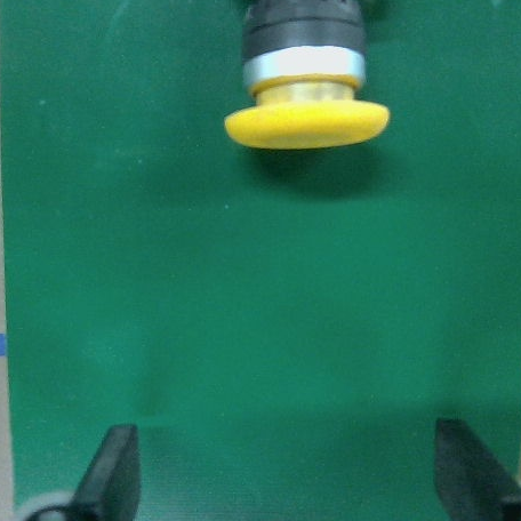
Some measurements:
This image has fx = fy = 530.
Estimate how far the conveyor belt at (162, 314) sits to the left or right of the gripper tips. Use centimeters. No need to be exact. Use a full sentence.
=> In the left-right direction, the conveyor belt at (162, 314) is displaced from the claw by 3 centimeters left.
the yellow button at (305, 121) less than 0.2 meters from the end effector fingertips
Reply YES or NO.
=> YES.
